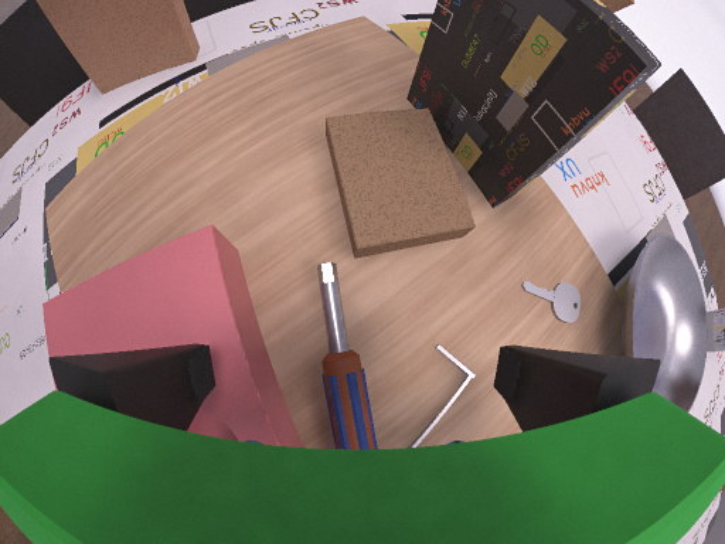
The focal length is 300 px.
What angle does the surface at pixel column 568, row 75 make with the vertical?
roughly 0°
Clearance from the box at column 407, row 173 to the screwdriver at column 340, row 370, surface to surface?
roughly 11 millimeters
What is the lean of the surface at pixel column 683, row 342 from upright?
roughly 51°
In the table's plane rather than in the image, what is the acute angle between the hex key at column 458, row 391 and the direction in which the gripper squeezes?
roughly 50°
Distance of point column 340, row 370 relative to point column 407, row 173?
roughly 106 millimeters
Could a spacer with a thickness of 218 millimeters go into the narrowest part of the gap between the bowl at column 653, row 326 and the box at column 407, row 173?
no
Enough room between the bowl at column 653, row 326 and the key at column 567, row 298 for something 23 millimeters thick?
yes
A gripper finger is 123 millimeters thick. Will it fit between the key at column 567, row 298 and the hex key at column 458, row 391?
no
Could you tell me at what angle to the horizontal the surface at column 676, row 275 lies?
roughly 45°
